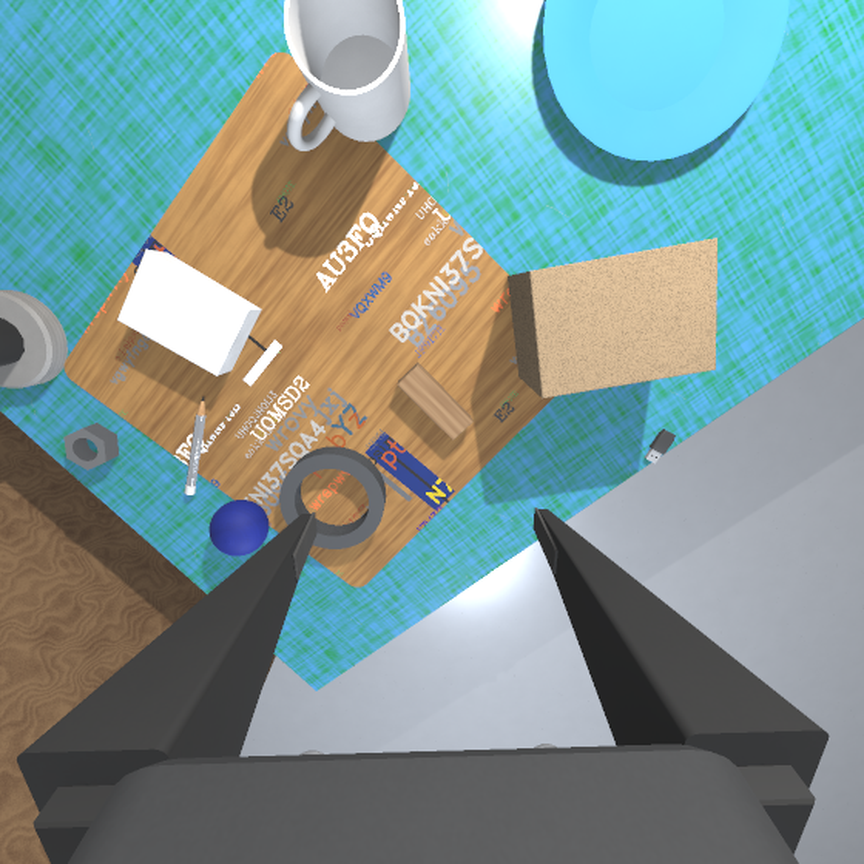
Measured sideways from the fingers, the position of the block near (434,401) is 1.1 centimetres right.
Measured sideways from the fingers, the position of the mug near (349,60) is 5.8 centimetres left.
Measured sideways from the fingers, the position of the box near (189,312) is 20.5 centimetres left.
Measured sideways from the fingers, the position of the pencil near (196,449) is 23.1 centimetres left.
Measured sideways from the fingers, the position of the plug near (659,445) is 24.3 centimetres right.
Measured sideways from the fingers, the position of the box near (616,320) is 14.5 centimetres right.
